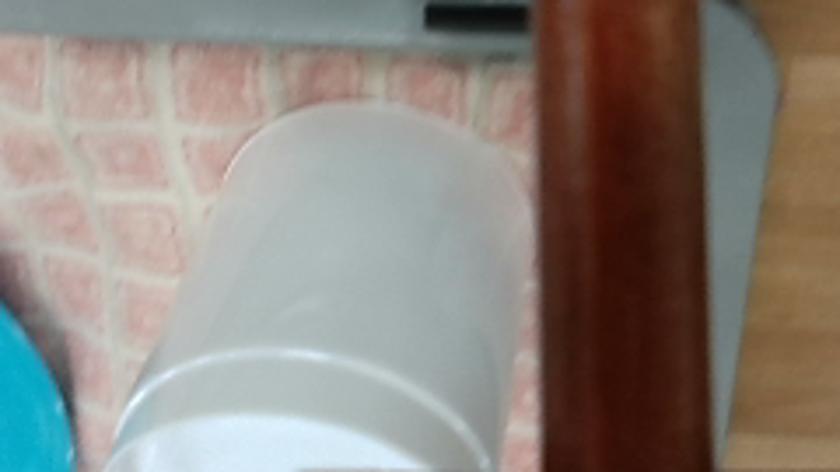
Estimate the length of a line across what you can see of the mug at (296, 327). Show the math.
Physical size ≈ 6.4 cm
Opposite edges: (173, 305), (514, 366)
Size in the image = √((514 - 173)² + (366 - 305)²) = 346 px
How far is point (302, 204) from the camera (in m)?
0.202
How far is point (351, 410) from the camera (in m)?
0.163
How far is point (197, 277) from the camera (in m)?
0.199
